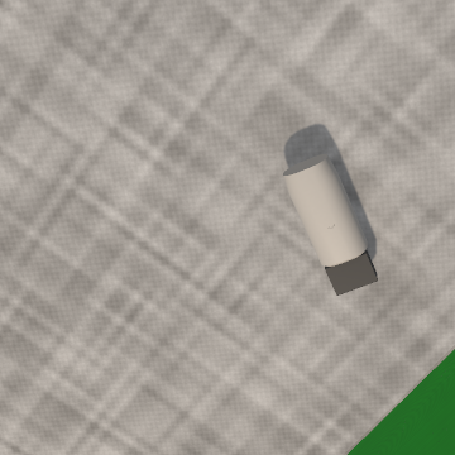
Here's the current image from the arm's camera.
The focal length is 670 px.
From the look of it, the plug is 19.5 cm from the camera.
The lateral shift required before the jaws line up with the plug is 0.1 cm right.
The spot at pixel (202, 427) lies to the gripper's left.
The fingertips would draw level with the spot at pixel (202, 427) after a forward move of 11.7 cm.
